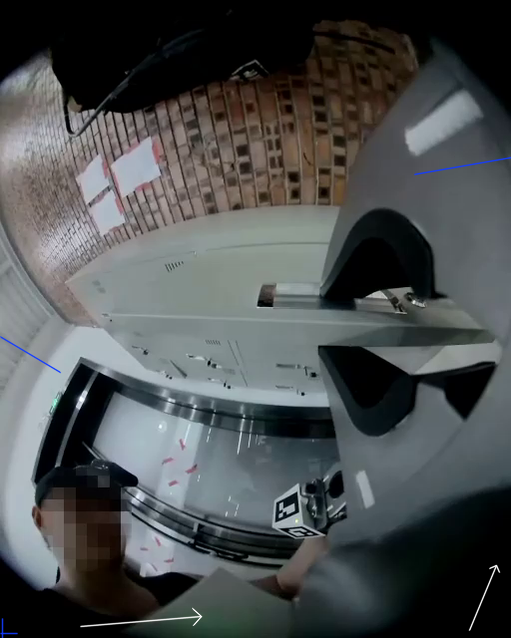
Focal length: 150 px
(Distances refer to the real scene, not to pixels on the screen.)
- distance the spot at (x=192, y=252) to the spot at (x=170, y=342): 0.496 m
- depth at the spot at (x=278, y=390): 0.873 m
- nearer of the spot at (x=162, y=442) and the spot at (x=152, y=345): The spot at (x=152, y=345)
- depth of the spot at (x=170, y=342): 0.653 m
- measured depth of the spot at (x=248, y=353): 0.602 m
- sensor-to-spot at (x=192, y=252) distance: 0.314 m
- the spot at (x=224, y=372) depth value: 0.791 m
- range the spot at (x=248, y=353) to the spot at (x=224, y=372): 0.279 m
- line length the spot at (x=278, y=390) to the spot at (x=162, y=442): 1.035 m
